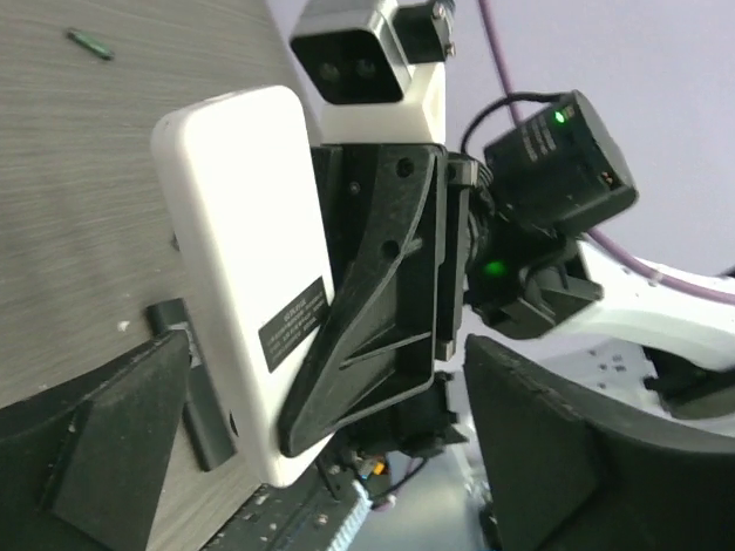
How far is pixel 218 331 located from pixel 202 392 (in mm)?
319

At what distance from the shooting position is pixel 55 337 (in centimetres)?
35.2

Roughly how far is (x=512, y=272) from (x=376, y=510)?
44.6 cm

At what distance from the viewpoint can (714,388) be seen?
43.1 centimetres

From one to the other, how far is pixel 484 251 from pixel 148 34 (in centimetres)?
47.4

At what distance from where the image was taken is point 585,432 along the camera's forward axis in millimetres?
81

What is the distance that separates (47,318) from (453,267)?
0.300 m

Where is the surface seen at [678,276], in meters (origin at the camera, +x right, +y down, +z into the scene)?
(0.229, 0.001, 0.387)

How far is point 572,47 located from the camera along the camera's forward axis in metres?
0.723

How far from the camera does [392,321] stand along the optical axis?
8.45 inches

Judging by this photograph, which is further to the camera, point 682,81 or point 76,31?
point 682,81

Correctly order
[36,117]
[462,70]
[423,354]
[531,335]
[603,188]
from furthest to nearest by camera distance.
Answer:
[462,70] > [36,117] > [531,335] > [603,188] > [423,354]

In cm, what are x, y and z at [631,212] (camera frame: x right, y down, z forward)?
(37.8, -9.0, 74.9)

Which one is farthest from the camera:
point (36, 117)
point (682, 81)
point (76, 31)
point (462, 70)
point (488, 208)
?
point (462, 70)

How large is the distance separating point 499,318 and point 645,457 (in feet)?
0.848

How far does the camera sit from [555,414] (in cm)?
9.1

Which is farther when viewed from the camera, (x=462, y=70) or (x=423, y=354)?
(x=462, y=70)

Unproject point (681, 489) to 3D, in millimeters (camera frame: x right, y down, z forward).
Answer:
(36, 24, 59)

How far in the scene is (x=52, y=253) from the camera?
14.56 inches

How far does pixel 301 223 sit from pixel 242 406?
0.063 meters

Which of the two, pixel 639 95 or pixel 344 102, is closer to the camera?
pixel 344 102

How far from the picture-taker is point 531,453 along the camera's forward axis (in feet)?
0.337

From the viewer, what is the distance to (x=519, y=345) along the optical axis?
838mm
